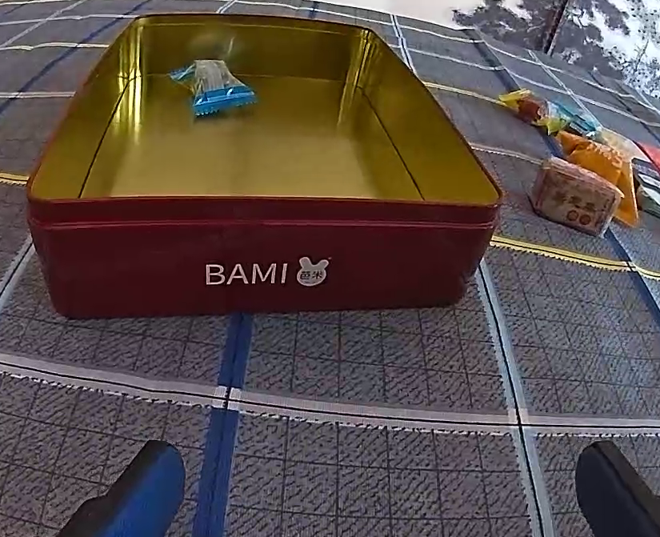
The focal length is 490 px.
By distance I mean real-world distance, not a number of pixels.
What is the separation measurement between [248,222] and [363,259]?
0.045 m

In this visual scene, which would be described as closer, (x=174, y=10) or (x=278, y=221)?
(x=278, y=221)

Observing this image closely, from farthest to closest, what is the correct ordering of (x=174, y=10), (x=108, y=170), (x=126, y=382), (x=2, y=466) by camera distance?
(x=174, y=10) → (x=108, y=170) → (x=126, y=382) → (x=2, y=466)

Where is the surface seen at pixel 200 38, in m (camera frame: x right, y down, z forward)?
(-0.097, -0.167, 0.324)

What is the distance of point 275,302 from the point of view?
0.600 ft

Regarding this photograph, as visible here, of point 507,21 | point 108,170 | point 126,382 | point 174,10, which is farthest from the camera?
point 507,21

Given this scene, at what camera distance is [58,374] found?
5.92 inches

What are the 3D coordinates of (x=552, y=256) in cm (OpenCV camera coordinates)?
(12.0, -0.8, 24.8)

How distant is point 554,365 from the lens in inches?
7.44

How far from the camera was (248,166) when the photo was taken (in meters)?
0.263

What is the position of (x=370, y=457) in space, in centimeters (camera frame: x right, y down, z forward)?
(1.2, 6.0, 14.8)

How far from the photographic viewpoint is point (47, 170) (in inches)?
6.21

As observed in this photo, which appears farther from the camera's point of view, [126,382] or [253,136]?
[253,136]

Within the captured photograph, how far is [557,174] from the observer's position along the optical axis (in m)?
0.261

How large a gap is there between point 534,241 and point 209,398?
0.191 meters

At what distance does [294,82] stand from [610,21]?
2.351 feet

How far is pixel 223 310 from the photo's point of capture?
18.1 cm

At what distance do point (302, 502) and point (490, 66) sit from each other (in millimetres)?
514

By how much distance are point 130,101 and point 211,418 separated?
0.238 metres

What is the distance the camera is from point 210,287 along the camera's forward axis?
0.564 feet

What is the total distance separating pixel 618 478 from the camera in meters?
0.078

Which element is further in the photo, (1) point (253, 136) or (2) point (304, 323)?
(1) point (253, 136)

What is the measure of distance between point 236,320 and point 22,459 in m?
0.093
